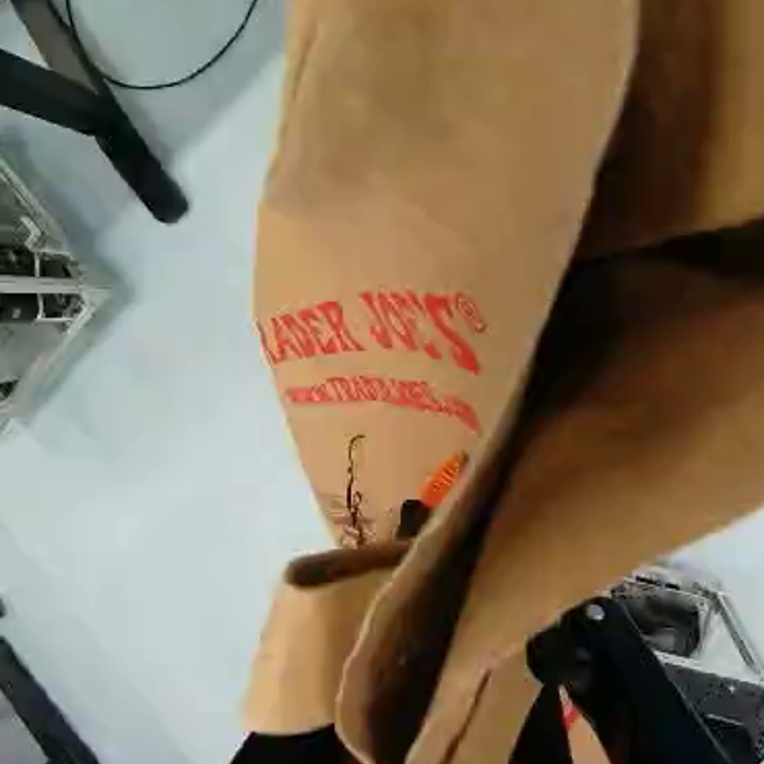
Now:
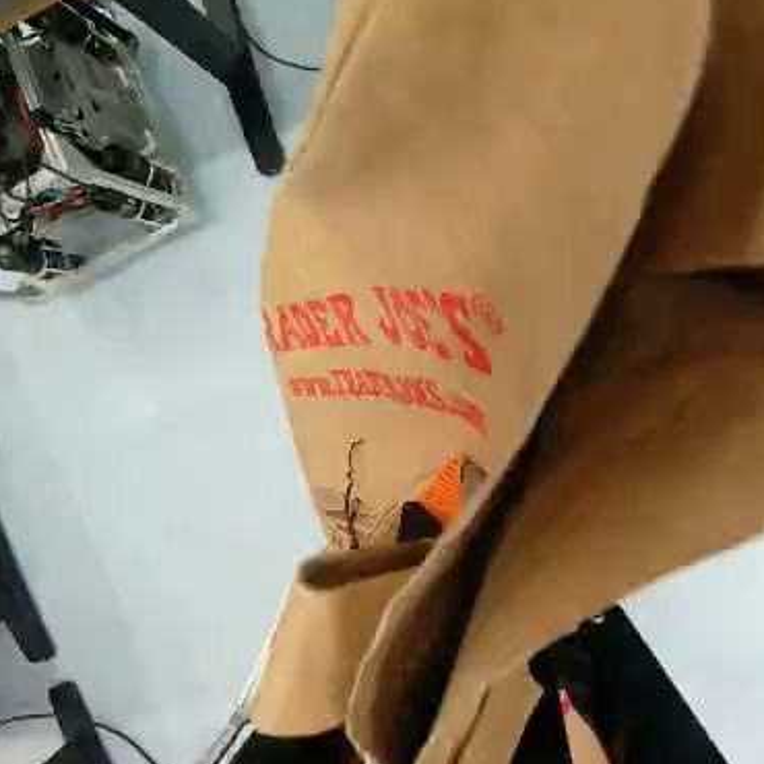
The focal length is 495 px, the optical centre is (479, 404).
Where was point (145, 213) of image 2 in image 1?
[49, 310]
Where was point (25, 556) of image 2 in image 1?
[74, 715]
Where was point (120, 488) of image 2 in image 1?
[139, 618]
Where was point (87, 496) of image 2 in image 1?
[111, 636]
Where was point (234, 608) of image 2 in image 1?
hidden
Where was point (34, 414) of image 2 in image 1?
[32, 563]
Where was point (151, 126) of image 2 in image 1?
[30, 212]
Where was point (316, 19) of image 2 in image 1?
[167, 25]
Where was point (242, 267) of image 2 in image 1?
[181, 335]
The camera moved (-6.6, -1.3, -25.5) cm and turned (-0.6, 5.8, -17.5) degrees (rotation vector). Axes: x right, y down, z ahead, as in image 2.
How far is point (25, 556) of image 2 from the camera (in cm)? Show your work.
Match in image 1: (74, 715)
Lens distortion: too large to triangulate
Depth ≈ 140.8 cm
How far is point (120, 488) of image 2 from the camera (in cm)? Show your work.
Match in image 1: (139, 618)
Lens distortion: small
Without the rotation = (139, 618) rotated by (0.6, -5.8, 17.5) degrees = (7, 501)
Disparity in x = 7 − 120 = -113 px
Pixels from centre = 7 − 479 = -472 px
Depth = (focal length × move right − pixels from centre × move ahead) ÷ disparity = (495 × (-6.6) − (-472) × (-25.5)) ÷ (-113) = (-3267 − 12036) ÷ (-113) = -15303 ÷ (-113) = 135.4 cm
